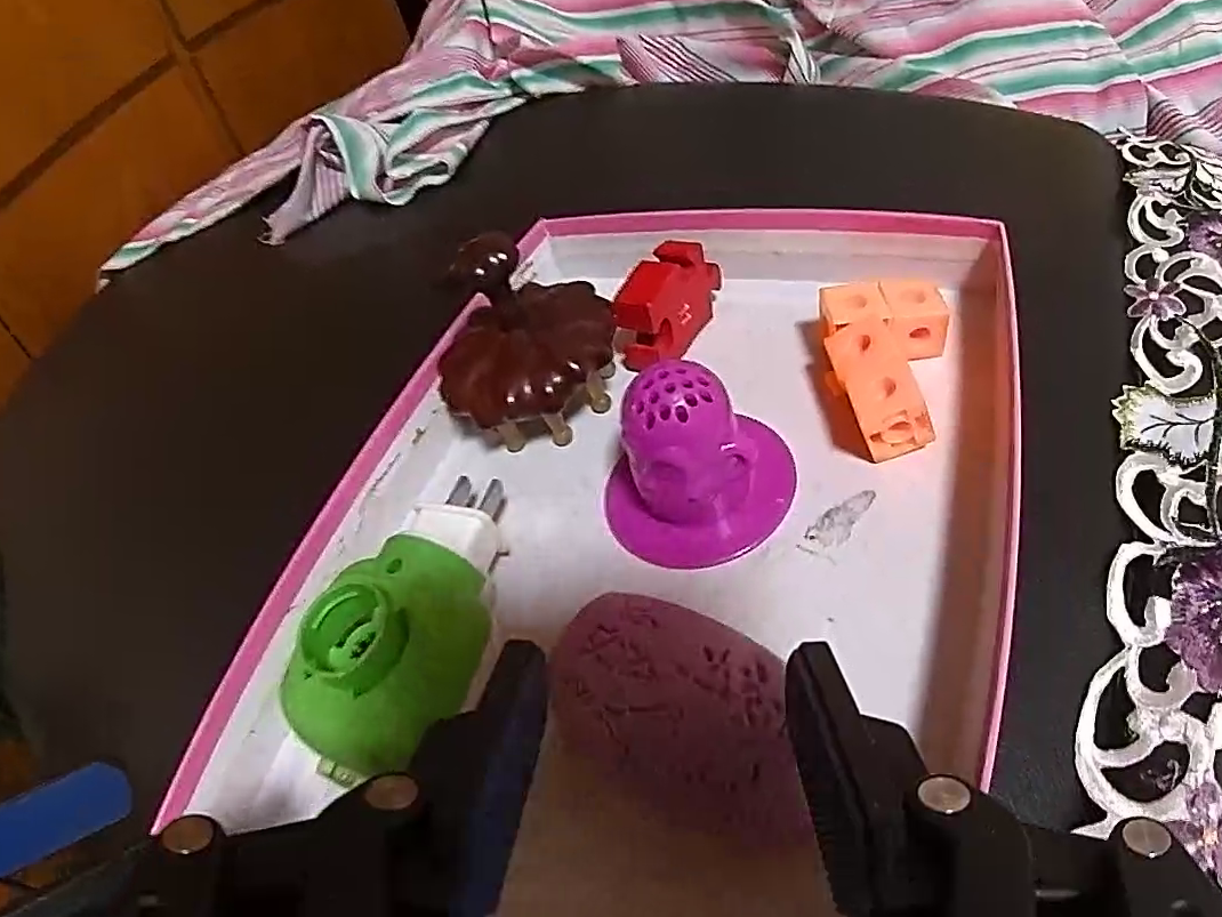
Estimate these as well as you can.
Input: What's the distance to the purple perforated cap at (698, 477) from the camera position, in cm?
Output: 18.2 cm
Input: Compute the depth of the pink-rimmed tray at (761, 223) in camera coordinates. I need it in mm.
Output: 248 mm
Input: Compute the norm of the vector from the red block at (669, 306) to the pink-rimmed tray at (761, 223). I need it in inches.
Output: 2.1 in
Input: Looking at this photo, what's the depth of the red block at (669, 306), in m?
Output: 0.233 m
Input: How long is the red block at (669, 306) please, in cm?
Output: 4.8 cm
